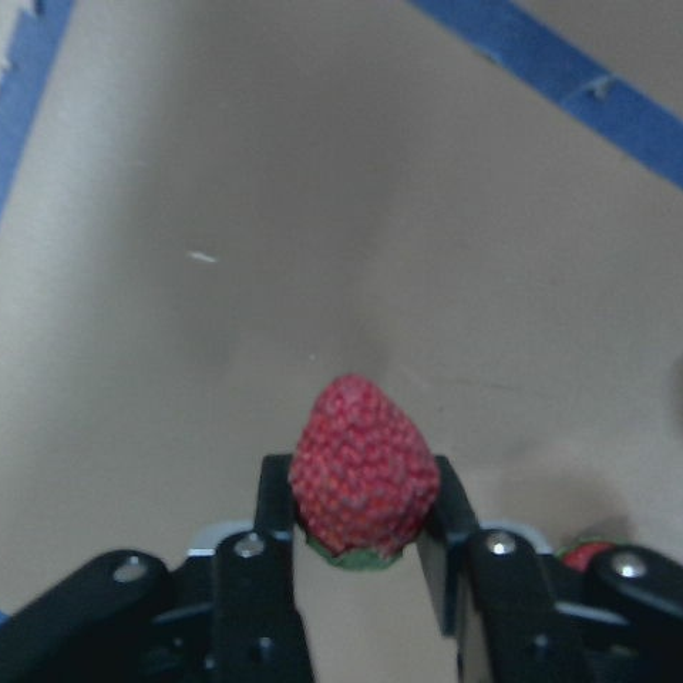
Input: Planning a pinch grasp on the strawberry located at column 364, row 475: how wide is it, in centimeters?
Output: around 3 cm
